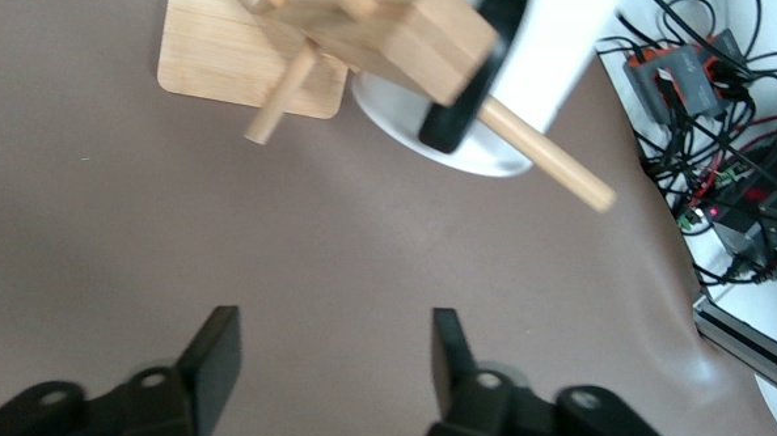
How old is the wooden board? I can't tell the board's age from a photo.
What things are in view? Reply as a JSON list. ["wooden board", "wooden block with rods", "white object", "black bar", "black gripper fingers", "cables", "grey and orange devices", "metal rail", "brownish-grey surface"]
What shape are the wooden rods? They are long, straight cylinders.
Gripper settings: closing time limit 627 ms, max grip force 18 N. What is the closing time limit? 627 ms
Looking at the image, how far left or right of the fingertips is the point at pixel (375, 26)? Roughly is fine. right by 13 mm
